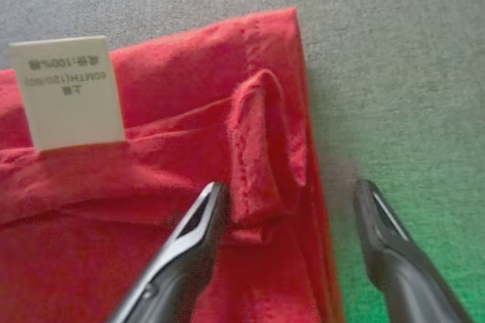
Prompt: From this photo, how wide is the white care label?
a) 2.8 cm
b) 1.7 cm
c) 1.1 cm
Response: a

